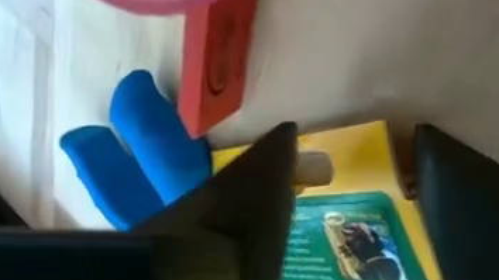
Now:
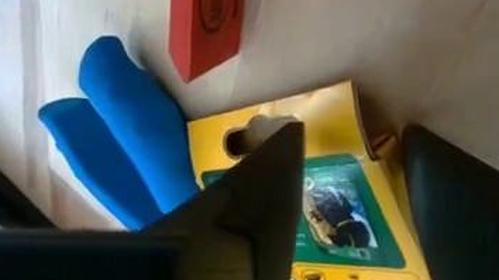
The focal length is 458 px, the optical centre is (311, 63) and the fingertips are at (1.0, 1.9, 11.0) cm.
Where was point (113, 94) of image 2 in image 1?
[140, 123]
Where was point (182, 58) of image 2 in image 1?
[191, 113]
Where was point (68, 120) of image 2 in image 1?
[89, 147]
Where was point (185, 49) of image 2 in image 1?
[194, 105]
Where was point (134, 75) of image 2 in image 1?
[161, 107]
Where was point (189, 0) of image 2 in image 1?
[199, 66]
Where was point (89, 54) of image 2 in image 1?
[121, 86]
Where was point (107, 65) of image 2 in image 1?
[137, 96]
